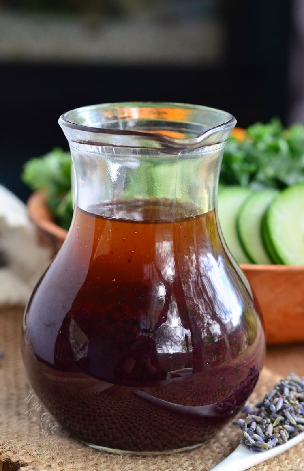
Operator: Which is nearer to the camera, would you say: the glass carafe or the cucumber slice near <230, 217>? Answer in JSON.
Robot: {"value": "glass carafe"}
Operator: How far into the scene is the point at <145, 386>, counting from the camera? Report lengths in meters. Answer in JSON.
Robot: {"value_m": 0.320}
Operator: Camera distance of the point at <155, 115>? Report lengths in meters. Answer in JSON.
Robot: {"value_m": 0.381}
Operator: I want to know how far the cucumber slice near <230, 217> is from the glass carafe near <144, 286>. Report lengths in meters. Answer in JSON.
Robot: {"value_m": 0.157}
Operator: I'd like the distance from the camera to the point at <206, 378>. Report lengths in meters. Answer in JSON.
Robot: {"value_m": 0.328}
